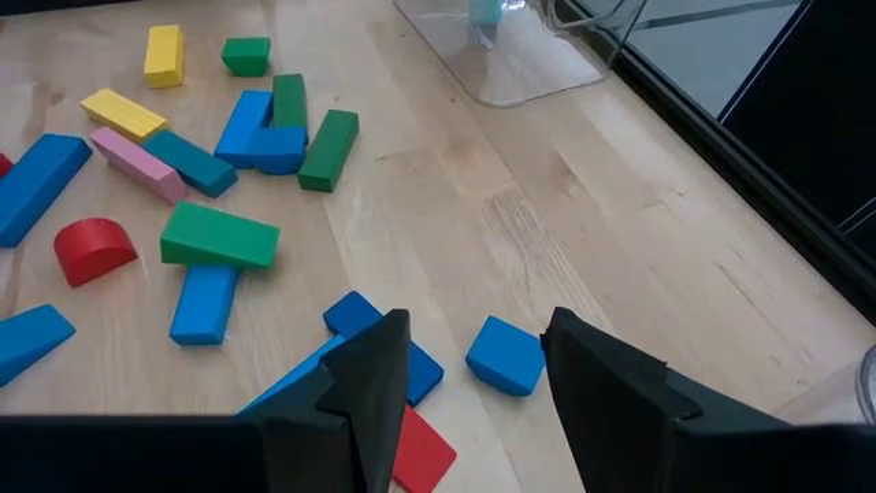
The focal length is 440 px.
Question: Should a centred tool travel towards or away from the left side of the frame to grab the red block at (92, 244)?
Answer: Towards.

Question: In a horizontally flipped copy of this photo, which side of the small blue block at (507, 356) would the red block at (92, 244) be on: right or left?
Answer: Right.

